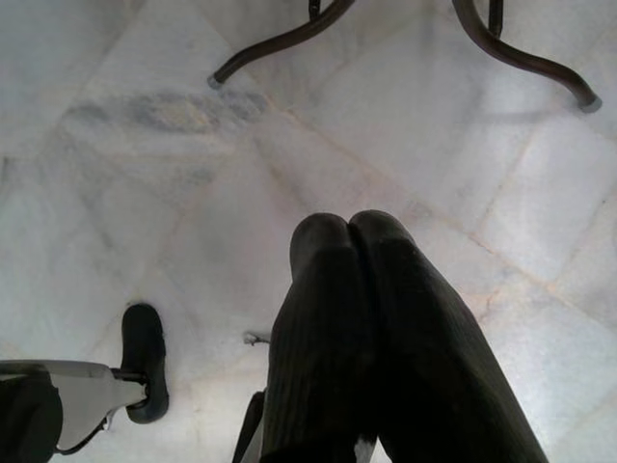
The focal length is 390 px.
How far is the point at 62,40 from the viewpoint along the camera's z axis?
29.76 inches

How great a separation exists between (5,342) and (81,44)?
1.868 feet

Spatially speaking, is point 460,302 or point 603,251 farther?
point 603,251

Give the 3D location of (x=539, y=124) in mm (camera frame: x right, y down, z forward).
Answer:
(374, -170, 635)

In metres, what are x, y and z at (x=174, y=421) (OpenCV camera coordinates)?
(-0.226, 0.320, 0.651)

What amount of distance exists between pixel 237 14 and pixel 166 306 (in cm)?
53.2

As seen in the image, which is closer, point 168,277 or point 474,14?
point 474,14

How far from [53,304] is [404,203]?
2.098 ft

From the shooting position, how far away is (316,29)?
0.526 meters

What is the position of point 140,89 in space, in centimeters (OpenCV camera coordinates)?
(-31.0, -25.6, 71.1)

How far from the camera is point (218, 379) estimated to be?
0.647m

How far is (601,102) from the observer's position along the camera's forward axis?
621mm

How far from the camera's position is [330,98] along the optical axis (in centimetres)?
67.0

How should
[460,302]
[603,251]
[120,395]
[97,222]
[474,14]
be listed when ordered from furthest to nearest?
1. [97,222]
2. [603,251]
3. [120,395]
4. [474,14]
5. [460,302]

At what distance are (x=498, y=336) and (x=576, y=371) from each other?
123 millimetres

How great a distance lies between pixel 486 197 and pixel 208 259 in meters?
0.472

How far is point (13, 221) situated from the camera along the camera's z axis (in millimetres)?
718

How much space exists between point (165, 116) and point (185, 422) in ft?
1.732

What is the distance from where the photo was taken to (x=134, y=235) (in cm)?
68.5

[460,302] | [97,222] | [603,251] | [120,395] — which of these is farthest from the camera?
[97,222]

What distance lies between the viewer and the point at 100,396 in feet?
1.542

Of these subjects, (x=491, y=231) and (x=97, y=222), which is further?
(x=97, y=222)

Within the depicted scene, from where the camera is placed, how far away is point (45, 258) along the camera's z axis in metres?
0.703
